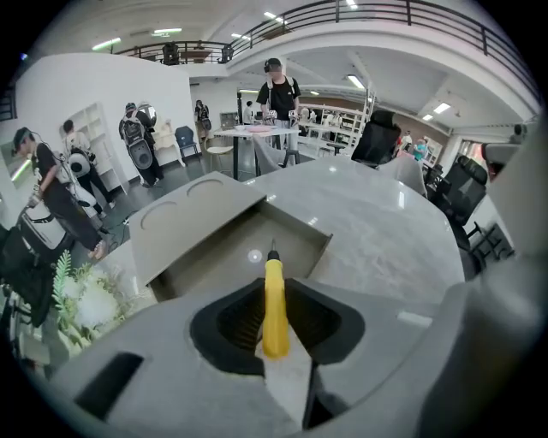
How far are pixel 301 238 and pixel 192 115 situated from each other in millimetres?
3706

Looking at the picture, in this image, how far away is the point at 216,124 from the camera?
4899 mm

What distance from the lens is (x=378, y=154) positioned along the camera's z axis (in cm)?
104.1

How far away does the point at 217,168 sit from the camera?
2.306 meters

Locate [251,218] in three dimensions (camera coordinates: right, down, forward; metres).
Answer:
(-0.044, 0.005, 0.245)

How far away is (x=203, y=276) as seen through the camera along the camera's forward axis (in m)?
0.155

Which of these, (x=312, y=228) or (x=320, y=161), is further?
(x=320, y=161)

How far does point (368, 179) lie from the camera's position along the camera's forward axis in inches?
17.40

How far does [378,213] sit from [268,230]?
0.297 metres

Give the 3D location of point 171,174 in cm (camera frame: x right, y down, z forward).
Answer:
(-207.2, -82.7, 214.0)

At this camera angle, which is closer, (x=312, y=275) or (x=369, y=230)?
(x=312, y=275)

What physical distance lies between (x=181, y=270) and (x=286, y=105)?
6.203 feet

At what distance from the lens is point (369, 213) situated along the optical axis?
28.9 cm

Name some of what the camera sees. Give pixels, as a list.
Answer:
- yellow handle [274,300]

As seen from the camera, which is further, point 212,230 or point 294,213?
point 294,213

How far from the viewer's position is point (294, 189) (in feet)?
1.169

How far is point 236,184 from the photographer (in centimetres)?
26.5

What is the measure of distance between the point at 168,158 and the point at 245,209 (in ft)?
11.660
